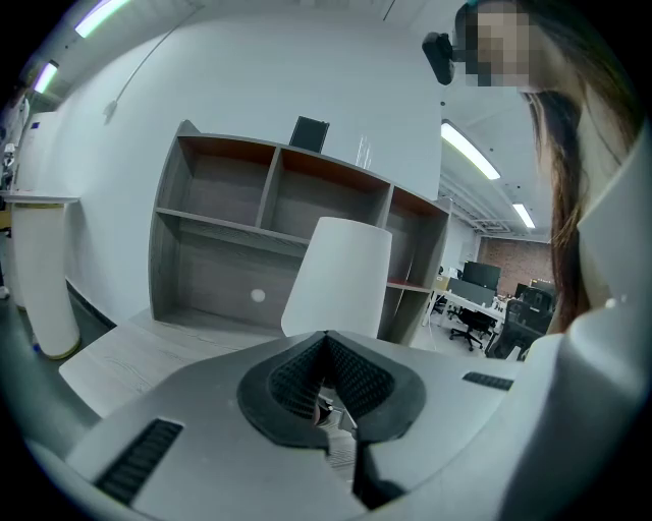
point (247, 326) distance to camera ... 470 millimeters
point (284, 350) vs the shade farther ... The shade
